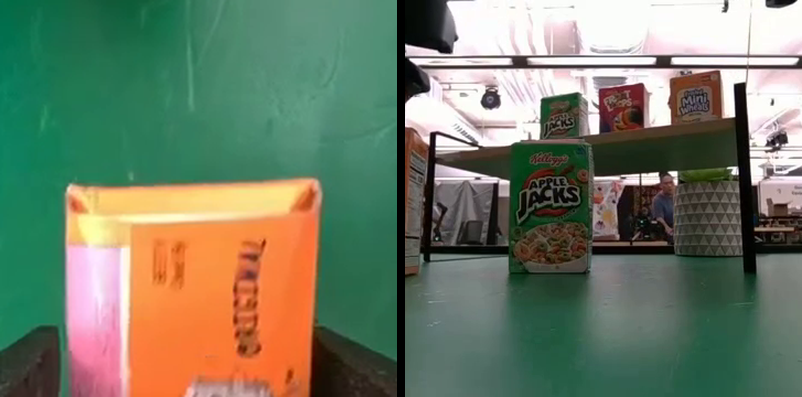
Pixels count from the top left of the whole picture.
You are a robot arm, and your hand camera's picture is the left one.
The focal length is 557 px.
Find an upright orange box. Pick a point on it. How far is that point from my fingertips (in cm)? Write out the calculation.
Where the fingertips would meet: at (183, 350), depth ~ 11.0 cm
Upright orange box: at (204, 370), depth ~ 8.7 cm
Forward = object depth - fingertip depth = 8.7 - 11.0 = -2.3 cm
Right of the fingertips ~ 0.1 cm
Down from the fingertips ~ -0.1 cm
Distance = sqrt(forward**2 + right**2 + down**2) = sqrt((-2.3)**2 + 0.1**2 + (-0.1)**2) = 2.3 cm
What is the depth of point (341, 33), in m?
0.19
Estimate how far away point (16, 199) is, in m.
0.22
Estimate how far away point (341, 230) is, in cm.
19.9
